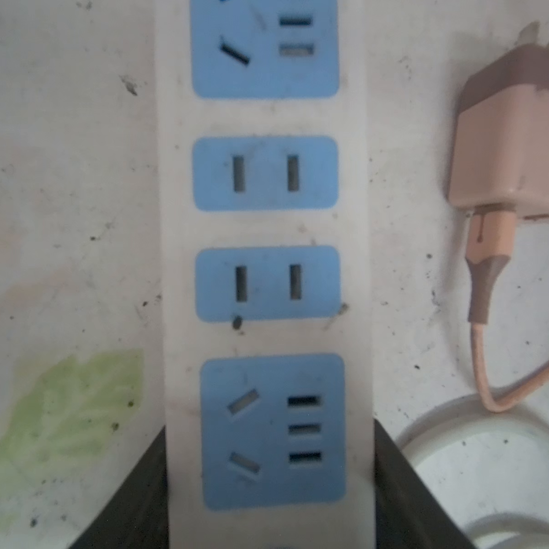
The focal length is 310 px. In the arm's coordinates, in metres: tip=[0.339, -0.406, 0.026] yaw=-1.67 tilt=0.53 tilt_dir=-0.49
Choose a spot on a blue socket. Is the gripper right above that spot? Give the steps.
Blue socket: pixel (266, 173)
Spot straight below the gripper: (270, 442)
Error right in the picture ≈ -0.006 m
Error up in the picture ≈ 0.070 m
Picture right, in the arm's axes = (cos(yaw), sin(yaw)) = (cos(-1.67), sin(-1.67)) = (-0.099, -0.995)
Picture up, in the arm's axes = (-sin(yaw), cos(yaw)) = (0.995, -0.099)
Move = error right · picture right + error up · picture up = -0.006 · (-0.099, -0.995) + 0.070 · (0.995, -0.099) = (0.070, -0.001) m
Goal = tip + move = (0.339, -0.406) + (0.070, -0.001) = (0.409, -0.407) m
Length of the move = √(0.070² + (-0.001)²) = 0.070 m
Lined up (within 0.02 m)? 0.070 ≥ 0.02, so no
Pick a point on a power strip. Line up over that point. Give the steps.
Power strip: pixel (268, 228)
Spot straight below the gripper: (270, 442)
Error right in the picture ≈ -0.005 m
Error up in the picture ≈ 0.058 m
Picture right, in the arm's axes = (cos(yaw), sin(yaw)) = (cos(-1.67), sin(-1.67)) = (-0.099, -0.995)
Picture up, in the arm's axes = (-sin(yaw), cos(yaw)) = (0.995, -0.099)
Move = error right · picture right + error up · picture up = -0.005 · (-0.099, -0.995) + 0.058 · (0.995, -0.099) = (0.058, -0.001) m
Goal = tip + move = (0.339, -0.406) + (0.058, -0.001) = (0.397, -0.407) m
Length of the move = √(0.058² + (-0.001)²) = 0.058 m
Lined up before the move (within 0.02 m)? 0.058 ≥ 0.02, so no
